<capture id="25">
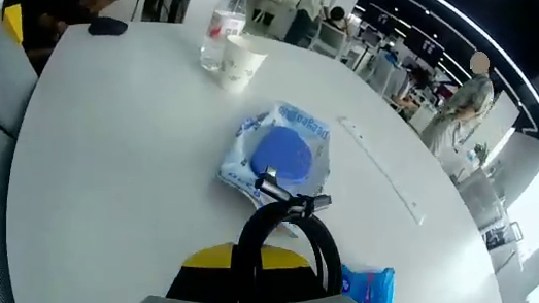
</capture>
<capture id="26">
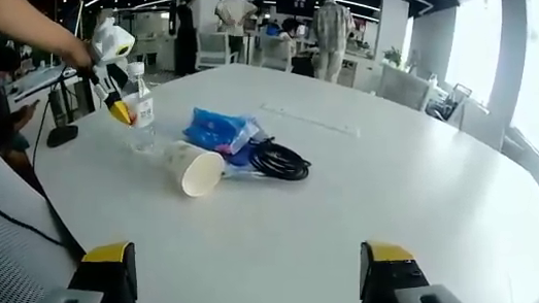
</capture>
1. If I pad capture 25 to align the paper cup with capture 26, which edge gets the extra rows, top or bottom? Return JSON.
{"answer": "top"}
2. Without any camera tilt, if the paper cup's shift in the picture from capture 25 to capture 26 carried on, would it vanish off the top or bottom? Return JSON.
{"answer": "bottom"}
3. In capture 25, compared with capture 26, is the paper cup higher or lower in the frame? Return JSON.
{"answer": "higher"}
